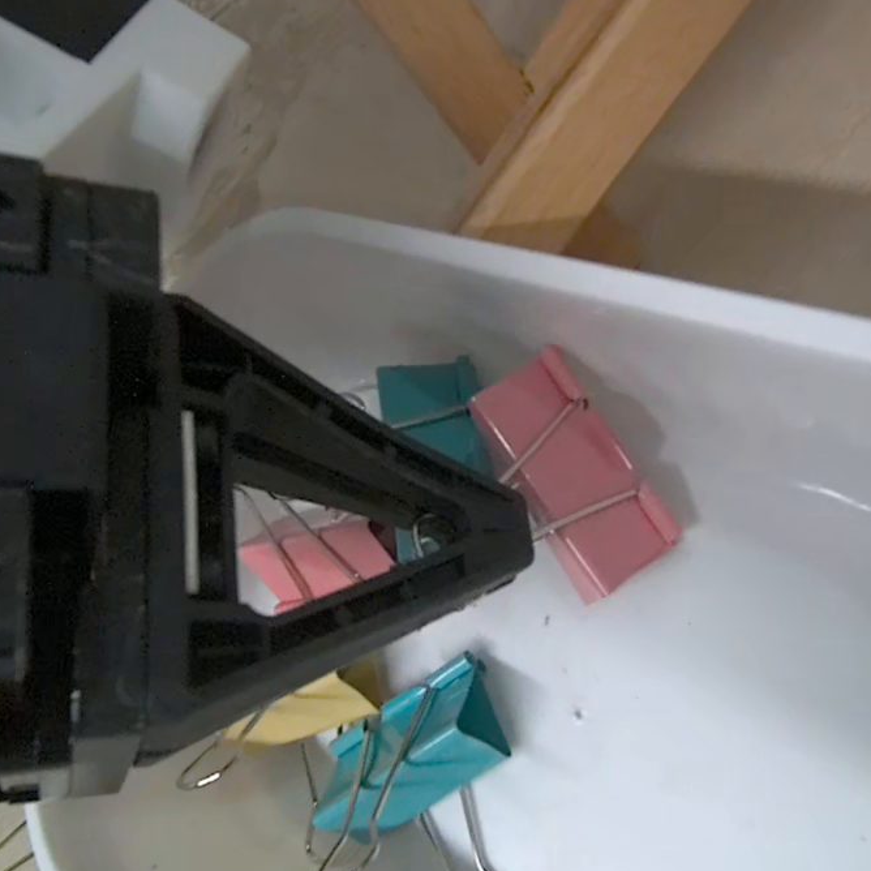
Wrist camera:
<question>Someone faces the lens and wants the teal clip at [380, 790]. Starting from the pink clip at [606, 519], which way should they reach, their left or right?</question>
<answer>Right.</answer>
<question>Using column numbers that increase to the right, is the column of the pink clip at [606, 519] the bigger number compared with the teal clip at [380, 790]?</question>
<answer>Yes.</answer>
